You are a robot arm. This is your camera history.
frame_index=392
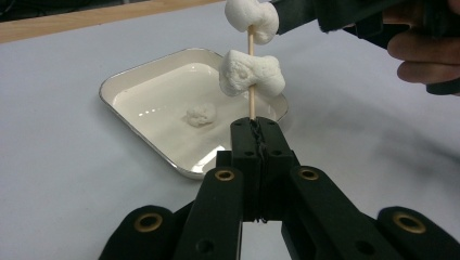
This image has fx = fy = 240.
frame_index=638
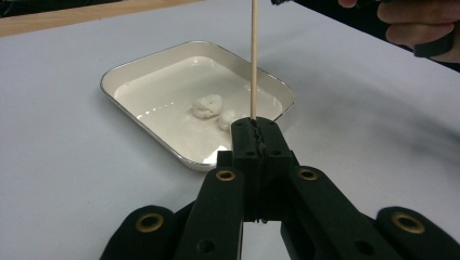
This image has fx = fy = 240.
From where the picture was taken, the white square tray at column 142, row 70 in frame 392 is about 258 millimetres away.
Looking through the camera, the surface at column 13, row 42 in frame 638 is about 261 millimetres away.
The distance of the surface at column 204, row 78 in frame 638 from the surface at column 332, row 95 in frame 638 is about 159 millimetres.
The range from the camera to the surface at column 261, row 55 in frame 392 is 356 millimetres.
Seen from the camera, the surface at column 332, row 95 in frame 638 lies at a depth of 293 millimetres.
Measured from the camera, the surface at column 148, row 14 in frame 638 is 368 millimetres away.
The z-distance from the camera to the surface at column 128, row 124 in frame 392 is 200 millimetres.
